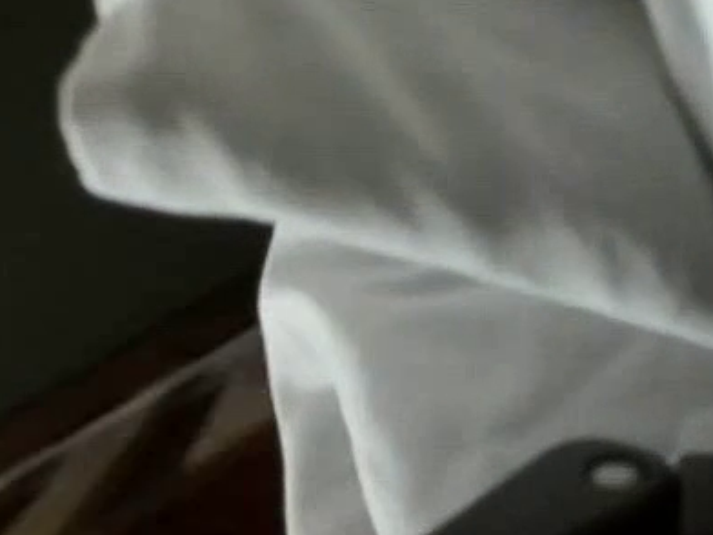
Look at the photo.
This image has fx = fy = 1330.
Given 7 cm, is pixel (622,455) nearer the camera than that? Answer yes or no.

No.

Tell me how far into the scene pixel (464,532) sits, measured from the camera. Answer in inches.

4.4 in.

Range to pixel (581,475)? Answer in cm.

11.7 cm.

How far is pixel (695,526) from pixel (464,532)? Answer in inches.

0.9 in.

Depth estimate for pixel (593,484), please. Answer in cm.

11.6 cm.

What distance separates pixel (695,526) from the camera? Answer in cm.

11.8 cm.

